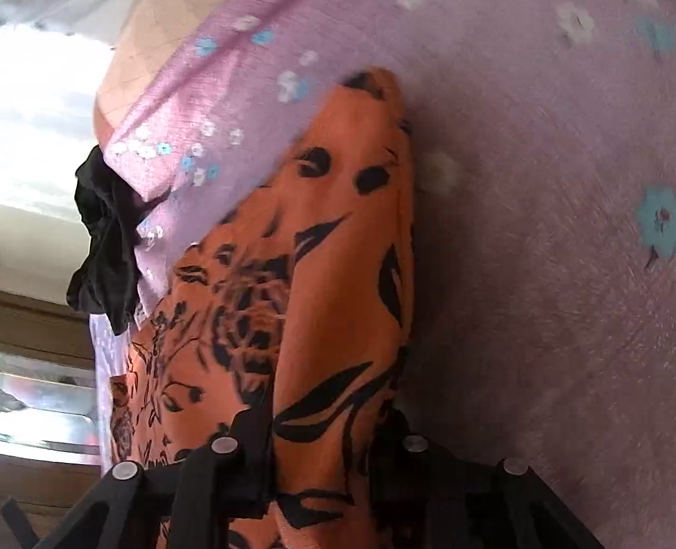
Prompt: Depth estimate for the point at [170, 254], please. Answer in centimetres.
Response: approximately 35.3 cm

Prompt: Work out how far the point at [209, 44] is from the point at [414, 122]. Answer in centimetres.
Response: approximately 30.4 cm

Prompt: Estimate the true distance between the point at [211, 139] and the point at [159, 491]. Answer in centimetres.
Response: approximately 34.3 cm

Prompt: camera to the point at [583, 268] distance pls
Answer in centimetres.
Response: approximately 8.4 cm

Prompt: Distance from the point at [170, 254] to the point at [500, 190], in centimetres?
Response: approximately 35.1 cm

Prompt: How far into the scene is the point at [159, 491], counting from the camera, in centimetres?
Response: approximately 6.0 cm

